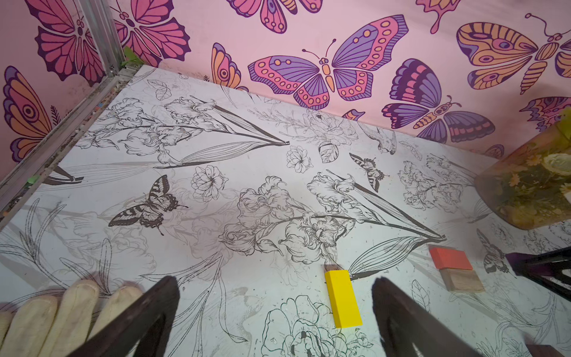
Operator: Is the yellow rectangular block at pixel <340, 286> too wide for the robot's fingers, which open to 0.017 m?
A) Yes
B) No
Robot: A)
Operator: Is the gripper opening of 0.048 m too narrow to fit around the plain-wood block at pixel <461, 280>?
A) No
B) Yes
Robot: A)
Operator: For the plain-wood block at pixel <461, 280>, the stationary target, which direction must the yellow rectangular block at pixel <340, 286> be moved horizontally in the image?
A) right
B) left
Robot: A)
